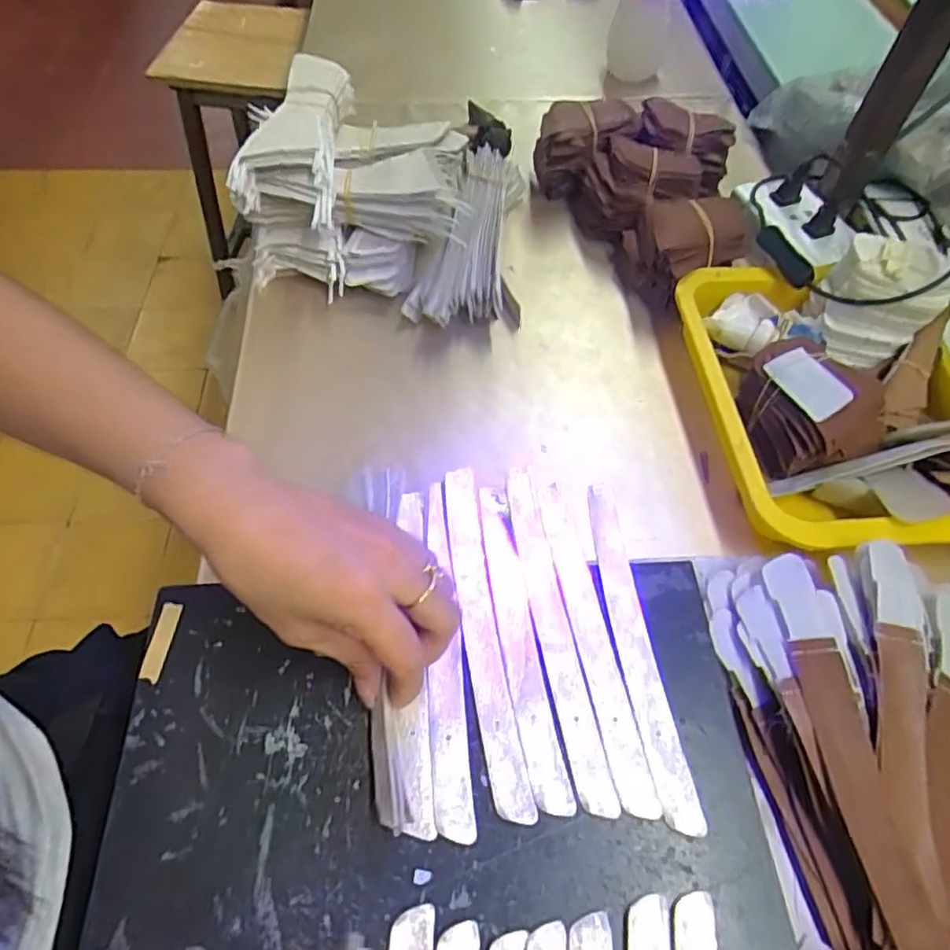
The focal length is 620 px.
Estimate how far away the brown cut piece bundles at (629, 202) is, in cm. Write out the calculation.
Edge pixels: (544, 114), (747, 249)
Actual size ≈ 22.9 cm
Size in the image = √((747 - 544)² + (249 - 114)²) = 244 px
Distance = focal length · actual size / size in the image = 620 · 22.9 / 244 = 58.2 cm
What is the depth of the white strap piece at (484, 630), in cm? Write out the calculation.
Edge pixels: (450, 473), (518, 823)
Actual size ≈ 19.4 cm
Size in the image = √((518 - 450)² + (823 - 473)²) = 357 px
Distance = focal length · actual size / size in the image = 620 · 19.4 / 357 = 33.7 cm
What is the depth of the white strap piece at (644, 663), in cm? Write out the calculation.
Edge pixels: (589, 487), (690, 837)
Actual size ≈ 19.8 cm
Size in the image = √((690 - 589)² + (837 - 487)²) = 364 px
Distance = focal length · actual size / size in the image = 620 · 19.8 / 364 = 33.7 cm
